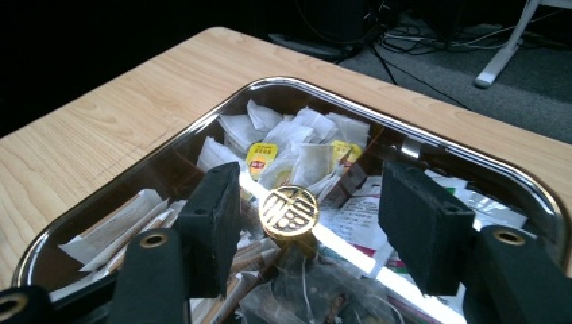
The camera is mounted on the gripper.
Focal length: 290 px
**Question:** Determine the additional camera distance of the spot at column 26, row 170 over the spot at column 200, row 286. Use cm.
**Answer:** 23.6 centimeters

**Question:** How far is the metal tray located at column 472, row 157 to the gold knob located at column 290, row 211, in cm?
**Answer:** 13.8 centimeters

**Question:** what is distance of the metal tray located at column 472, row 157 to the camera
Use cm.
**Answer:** 20.3 centimeters

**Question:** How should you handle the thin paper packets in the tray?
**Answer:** Pinch them gently by an edge so they don't tear or get crushed.

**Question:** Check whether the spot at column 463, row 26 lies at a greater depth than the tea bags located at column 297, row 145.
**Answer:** yep

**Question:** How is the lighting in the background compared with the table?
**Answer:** The background is much darker.

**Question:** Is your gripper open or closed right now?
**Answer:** It's open.

